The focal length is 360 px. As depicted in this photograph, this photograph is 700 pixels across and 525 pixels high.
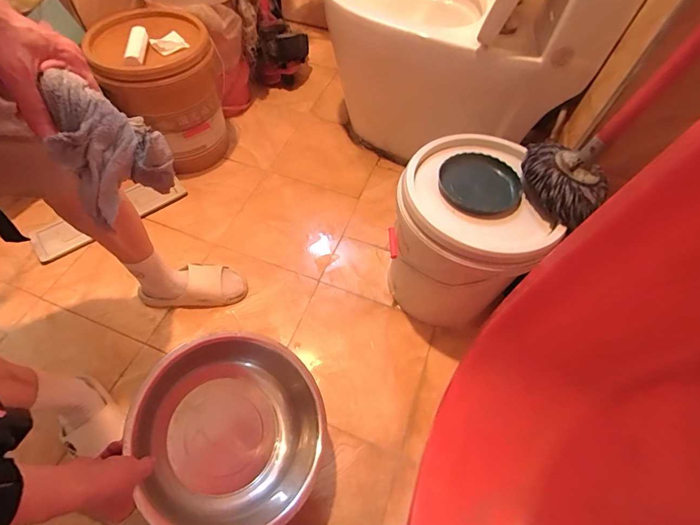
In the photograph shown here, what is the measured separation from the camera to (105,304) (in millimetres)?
875

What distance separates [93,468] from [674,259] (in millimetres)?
667

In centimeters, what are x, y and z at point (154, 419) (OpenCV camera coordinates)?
(-29.6, 23.8, 52.3)

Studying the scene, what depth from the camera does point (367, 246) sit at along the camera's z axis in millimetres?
994

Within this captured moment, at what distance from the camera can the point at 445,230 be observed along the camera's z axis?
60.0 centimetres

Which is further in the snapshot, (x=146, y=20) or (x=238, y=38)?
(x=238, y=38)

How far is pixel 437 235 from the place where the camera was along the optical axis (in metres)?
0.601

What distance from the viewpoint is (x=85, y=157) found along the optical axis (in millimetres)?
304

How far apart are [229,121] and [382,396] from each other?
1.061 metres

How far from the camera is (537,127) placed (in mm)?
1069

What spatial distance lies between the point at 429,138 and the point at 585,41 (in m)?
0.392

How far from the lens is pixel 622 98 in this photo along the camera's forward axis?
640 mm

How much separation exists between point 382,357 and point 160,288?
0.533 m

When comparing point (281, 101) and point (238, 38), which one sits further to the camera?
point (281, 101)

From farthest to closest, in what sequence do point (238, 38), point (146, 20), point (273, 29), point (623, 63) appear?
point (273, 29), point (238, 38), point (146, 20), point (623, 63)

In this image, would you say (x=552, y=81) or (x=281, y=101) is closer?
(x=552, y=81)

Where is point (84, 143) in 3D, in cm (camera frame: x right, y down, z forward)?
(-23.0, -10.3, 30.2)

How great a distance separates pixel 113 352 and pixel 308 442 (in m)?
0.550

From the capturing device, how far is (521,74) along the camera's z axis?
2.694ft

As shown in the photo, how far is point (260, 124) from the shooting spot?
127.9 cm

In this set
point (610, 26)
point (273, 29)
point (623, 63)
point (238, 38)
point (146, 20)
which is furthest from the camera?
point (273, 29)

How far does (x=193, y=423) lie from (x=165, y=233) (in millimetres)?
605

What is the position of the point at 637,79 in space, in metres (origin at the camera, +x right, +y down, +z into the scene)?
(0.463, -0.294, 0.607)
